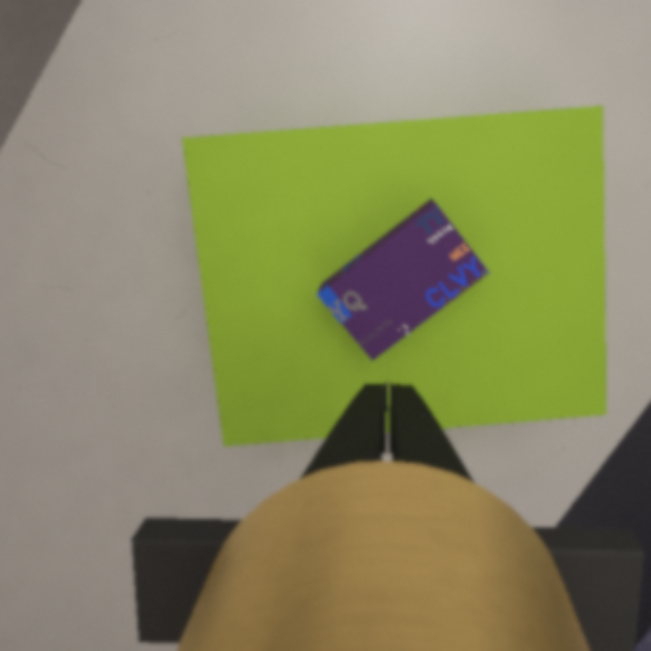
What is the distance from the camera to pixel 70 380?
0.417 metres

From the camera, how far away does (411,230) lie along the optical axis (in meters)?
0.251

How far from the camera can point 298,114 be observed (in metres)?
0.324

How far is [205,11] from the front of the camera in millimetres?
306

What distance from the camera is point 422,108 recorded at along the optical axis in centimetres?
31.2

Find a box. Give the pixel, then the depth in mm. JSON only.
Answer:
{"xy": [401, 279], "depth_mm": 261}

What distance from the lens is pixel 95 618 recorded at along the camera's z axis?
49.2 cm

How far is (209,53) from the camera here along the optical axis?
31.6 centimetres

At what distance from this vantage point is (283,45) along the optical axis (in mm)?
308

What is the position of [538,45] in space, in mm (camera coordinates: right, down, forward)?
(151, -199, 287)
